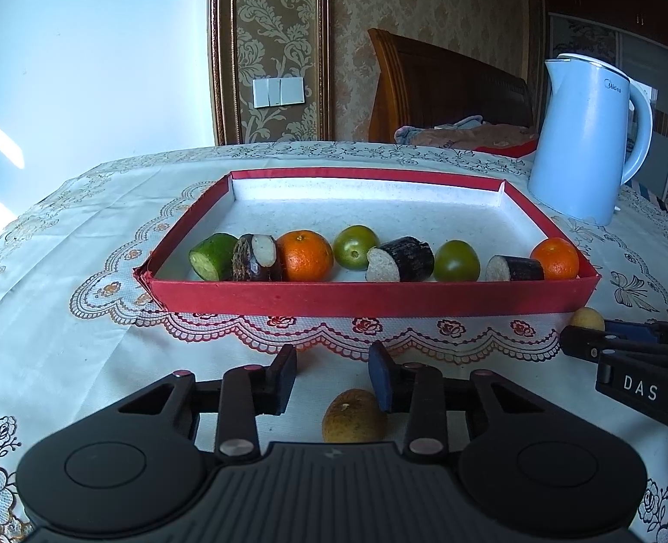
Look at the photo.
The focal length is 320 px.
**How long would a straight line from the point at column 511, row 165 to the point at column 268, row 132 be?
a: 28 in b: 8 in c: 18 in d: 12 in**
a

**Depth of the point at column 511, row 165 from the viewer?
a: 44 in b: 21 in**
b

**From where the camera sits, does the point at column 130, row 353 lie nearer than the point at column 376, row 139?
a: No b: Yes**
b

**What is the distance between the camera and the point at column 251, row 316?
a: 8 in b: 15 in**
a

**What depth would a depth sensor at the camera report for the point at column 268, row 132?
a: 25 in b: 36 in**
b

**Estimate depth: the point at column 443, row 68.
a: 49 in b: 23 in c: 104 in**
a

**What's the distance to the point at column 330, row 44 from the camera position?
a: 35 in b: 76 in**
a

